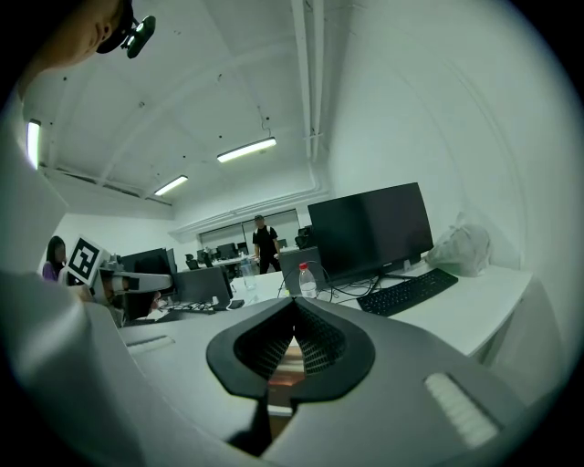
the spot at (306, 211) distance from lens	12 ft
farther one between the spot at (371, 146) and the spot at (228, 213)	The spot at (228, 213)
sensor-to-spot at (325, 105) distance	6 ft
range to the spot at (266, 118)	7 ft
